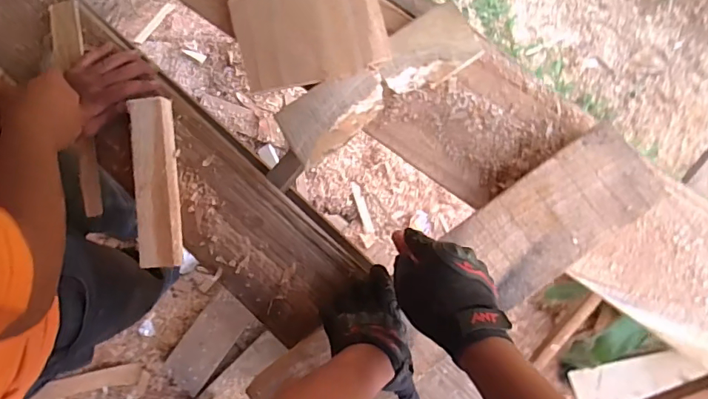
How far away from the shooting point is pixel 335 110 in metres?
0.656

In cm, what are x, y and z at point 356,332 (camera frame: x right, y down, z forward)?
(0.1, 14.7, 54.0)

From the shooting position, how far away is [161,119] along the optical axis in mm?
649

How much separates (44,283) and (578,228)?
22.90 inches

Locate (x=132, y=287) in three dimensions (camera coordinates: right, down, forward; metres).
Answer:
(-0.360, 0.141, 0.761)

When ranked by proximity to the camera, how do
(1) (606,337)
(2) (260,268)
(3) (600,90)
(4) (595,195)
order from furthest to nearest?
(3) (600,90), (1) (606,337), (2) (260,268), (4) (595,195)

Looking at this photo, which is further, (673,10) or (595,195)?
(673,10)

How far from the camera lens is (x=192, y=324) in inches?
49.98

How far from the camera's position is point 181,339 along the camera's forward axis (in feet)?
4.226

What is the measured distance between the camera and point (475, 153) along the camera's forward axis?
26.35 inches

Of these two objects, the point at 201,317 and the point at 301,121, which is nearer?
the point at 301,121

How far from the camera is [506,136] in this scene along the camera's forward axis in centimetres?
67.2

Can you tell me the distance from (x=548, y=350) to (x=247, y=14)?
1.136 metres

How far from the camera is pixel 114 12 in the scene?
4.732ft

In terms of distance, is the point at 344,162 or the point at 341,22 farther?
the point at 344,162

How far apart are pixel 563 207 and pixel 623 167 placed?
0.084 m

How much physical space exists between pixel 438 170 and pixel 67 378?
1204 mm

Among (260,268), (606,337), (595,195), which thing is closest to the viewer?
(595,195)

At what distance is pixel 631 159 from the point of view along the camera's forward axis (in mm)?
606

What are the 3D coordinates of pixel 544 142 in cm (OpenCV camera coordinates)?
(25.7, -7.9, 67.0)

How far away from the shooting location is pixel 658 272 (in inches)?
26.25

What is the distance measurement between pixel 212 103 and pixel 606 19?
1.673 metres

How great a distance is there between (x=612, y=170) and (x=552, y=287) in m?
0.981
